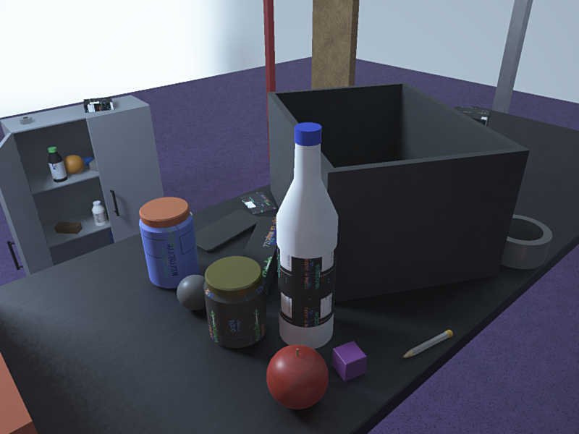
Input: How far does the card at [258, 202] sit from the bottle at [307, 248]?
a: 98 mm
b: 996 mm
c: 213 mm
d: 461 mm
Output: d
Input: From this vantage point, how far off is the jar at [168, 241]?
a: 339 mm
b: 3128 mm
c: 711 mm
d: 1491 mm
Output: c
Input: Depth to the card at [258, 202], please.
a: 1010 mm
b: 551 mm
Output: a
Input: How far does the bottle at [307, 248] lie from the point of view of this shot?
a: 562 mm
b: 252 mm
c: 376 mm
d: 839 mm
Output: a
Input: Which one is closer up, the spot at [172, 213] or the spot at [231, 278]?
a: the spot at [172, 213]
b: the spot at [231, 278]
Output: b
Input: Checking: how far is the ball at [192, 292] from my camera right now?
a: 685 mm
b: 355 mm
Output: a
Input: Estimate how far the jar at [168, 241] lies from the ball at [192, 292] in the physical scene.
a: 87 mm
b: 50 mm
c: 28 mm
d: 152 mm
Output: a
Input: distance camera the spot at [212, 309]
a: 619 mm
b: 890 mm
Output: a
